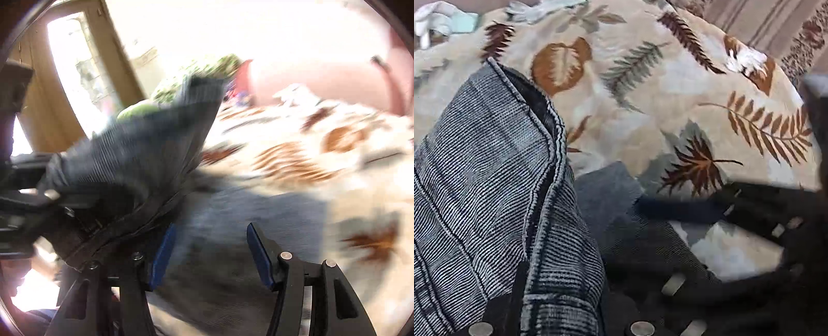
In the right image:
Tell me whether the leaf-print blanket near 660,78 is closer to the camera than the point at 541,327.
No.
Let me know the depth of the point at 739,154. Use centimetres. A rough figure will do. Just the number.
37
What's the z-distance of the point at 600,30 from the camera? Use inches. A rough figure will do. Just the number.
22
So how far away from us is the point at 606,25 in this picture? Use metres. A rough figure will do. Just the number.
0.57
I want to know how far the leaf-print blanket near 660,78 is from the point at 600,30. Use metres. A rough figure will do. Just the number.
0.17
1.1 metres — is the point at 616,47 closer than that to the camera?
Yes.
